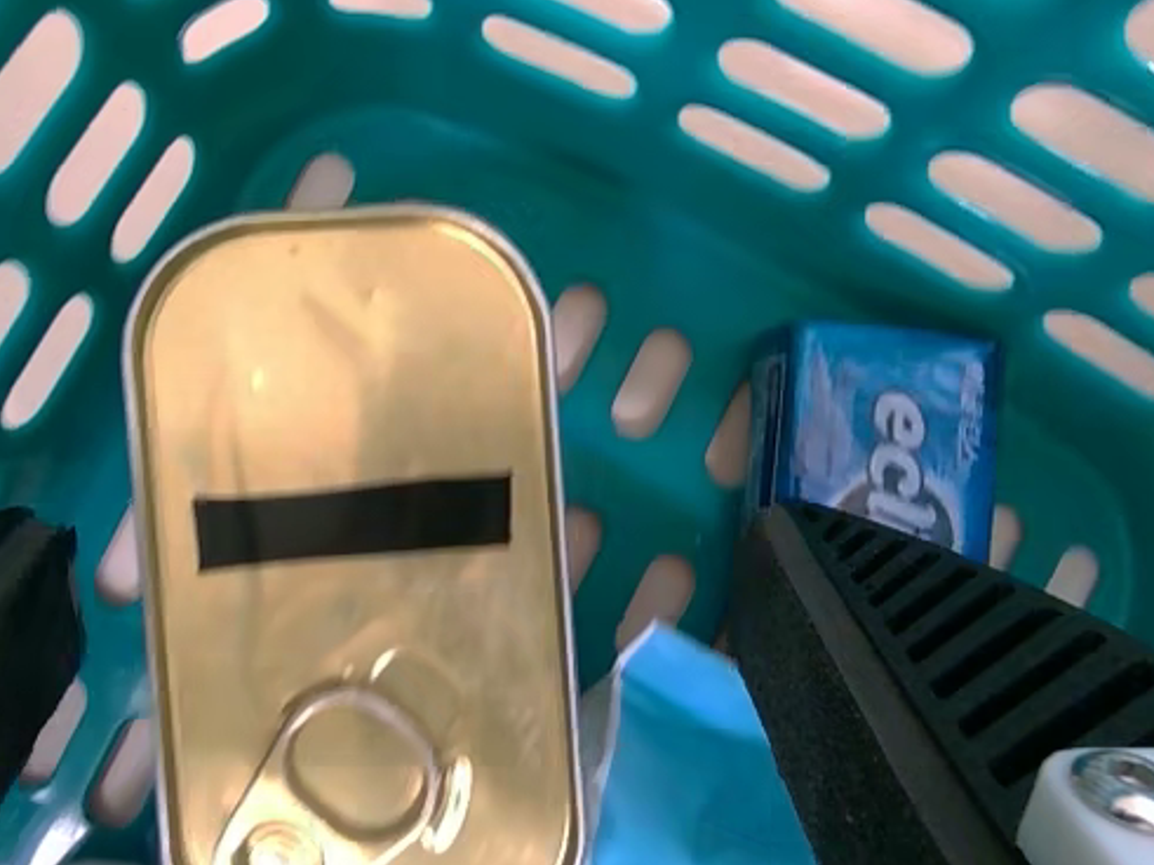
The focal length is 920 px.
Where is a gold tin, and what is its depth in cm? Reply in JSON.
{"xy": [365, 396], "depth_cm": 12.2}
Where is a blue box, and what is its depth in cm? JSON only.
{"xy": [880, 431], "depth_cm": 15.3}
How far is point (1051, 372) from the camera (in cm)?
15.8
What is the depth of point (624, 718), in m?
0.132
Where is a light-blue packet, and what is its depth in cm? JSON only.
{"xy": [706, 842], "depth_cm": 12.4}
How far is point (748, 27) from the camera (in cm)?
12.0
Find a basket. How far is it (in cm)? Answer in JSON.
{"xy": [659, 255], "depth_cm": 17.2}
